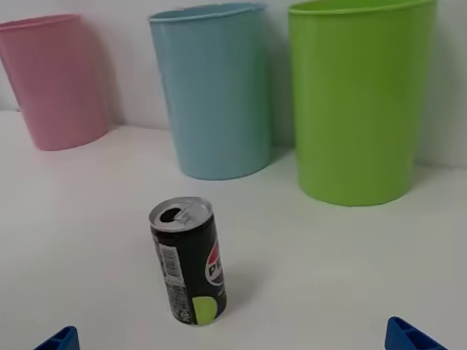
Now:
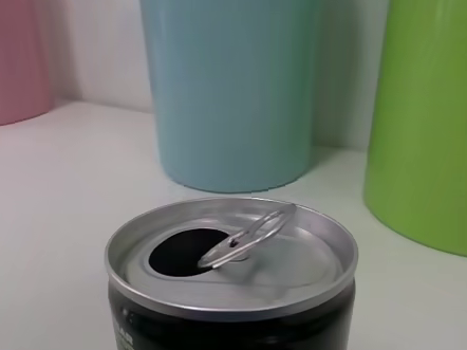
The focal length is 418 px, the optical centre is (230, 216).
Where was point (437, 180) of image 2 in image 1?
[317, 164]
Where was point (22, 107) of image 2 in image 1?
[88, 133]
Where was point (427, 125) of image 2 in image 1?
[307, 135]
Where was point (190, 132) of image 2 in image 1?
[191, 146]
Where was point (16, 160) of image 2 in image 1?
[90, 168]
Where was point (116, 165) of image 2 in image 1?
[151, 168]
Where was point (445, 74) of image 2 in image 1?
[309, 110]
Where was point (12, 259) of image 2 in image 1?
[99, 220]
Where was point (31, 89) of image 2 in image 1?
[93, 121]
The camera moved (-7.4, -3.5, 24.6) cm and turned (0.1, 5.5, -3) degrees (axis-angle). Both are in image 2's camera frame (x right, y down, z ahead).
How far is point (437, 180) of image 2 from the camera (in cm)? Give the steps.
Match in image 1: (317, 164)
Lens distortion: small
Without the rotation = (317, 164) rotated by (-0.1, -5.5, 3) degrees = (278, 169)
Disparity in x = 278 - 437 = -159 px
Pixels from centre = 278 - 230 = 48 px
Depth = (focal length * move right - pixels from centre * move ahead) / disparity = (418 * (-7.4) - 48 * 24.6) / (-159) = (-3093.2 - 1180.8) / (-159) = -4274 / (-159) = 26.9 cm
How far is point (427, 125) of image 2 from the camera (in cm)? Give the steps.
Match in image 1: (307, 135)
Lens distortion: small
Without the rotation = (307, 135) rotated by (-0.1, -5.5, 3) degrees = (270, 140)
Disparity in x = 270 - 427 = -157 px
Pixels from centre = 270 - 230 = 40 px
Depth = (focal length * move right - pixels from centre * move ahead) / disparity = (418 * (-7.4) - 40 * 24.6) / (-157) = (-3093.2 - 984) / (-157) = -4077.2 / (-157) = 26.0 cm
